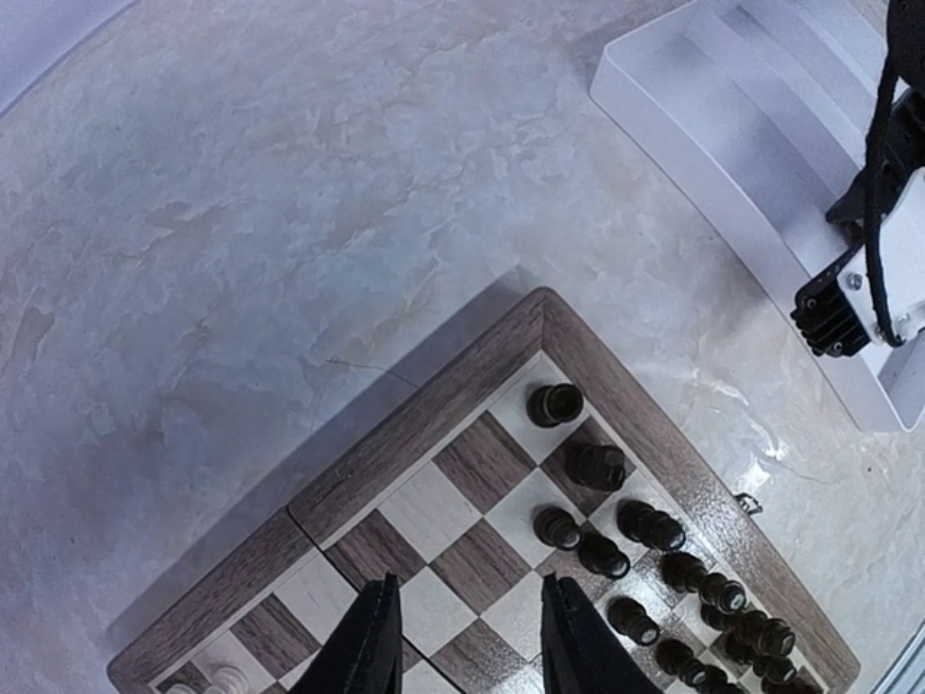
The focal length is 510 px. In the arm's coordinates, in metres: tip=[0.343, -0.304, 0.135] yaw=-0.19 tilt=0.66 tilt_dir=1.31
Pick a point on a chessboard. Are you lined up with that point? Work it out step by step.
Chessboard: at (435, 499)
Where the gripper would land if lowered straight down: (455, 528)
Gap right in the image ≈ -0.009 m
Gap up in the image ≈ 0.013 m
Image right, in the arm's axes = (cos(yaw), sin(yaw)) = (cos(-0.19), sin(-0.19)) = (0.982, -0.189)
Image up, in the arm's axes = (-sin(yaw), cos(yaw)) = (0.189, 0.982)
Move = gap right · image right + gap up · image up = -0.009 · (0.982, -0.189) + 0.013 · (0.189, 0.982) = (-0.006, 0.014) m
New position = tip + move = (0.343, -0.304) + (-0.006, 0.014) = (0.337, -0.290) m
Length of the move = √((-0.006)² + 0.014²) = 0.015 m
Lined up (within 0.02 m)? 0.015 < 0.02, so yes
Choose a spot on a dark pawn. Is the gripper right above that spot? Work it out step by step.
Dark pawn: at (627, 618)
Where the gripper would land if lowered straight down: (455, 528)
Gap right in the image ≈ 0.067 m
Gap up in the image ≈ -0.040 m
Image right, in the arm's axes = (cos(yaw), sin(yaw)) = (cos(-0.19), sin(-0.19)) = (0.982, -0.189)
Image up, in the arm's axes = (-sin(yaw), cos(yaw)) = (0.189, 0.982)
Move = gap right · image right + gap up · image up = 0.067 · (0.982, -0.189) + (-0.040) · (0.189, 0.982) = (0.058, -0.052) m
New position = tip + move = (0.343, -0.304) + (0.058, -0.052) = (0.401, -0.356) m
Length of the move = √(0.058² + (-0.052)²) = 0.078 m
Lined up (within 0.02 m)? 0.078 ≥ 0.02, so no
